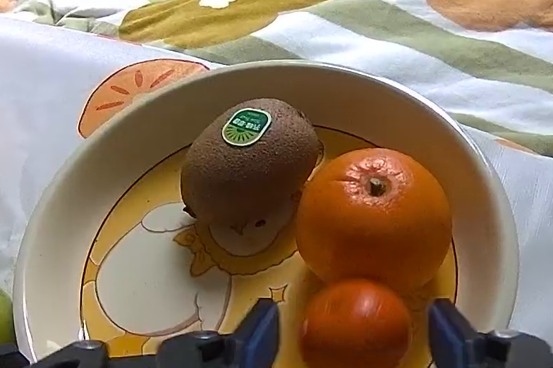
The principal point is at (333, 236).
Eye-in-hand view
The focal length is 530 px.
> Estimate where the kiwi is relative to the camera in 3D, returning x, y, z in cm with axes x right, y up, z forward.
(-3.7, 1.1, 20.7)
